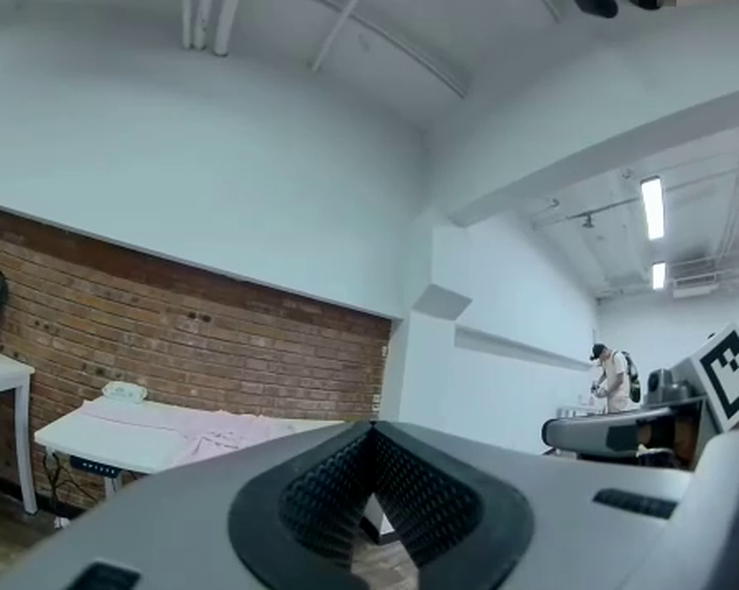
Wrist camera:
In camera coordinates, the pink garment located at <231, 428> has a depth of 43 cm.
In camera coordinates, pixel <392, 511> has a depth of 8 cm.
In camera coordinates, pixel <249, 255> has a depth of 53 cm.
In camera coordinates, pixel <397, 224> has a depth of 81 cm.
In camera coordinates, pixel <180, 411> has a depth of 40 cm.
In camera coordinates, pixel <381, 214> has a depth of 77 cm.
